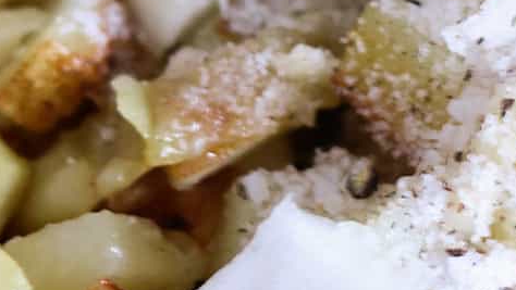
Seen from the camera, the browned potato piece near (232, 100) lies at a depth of 0.24 meters.
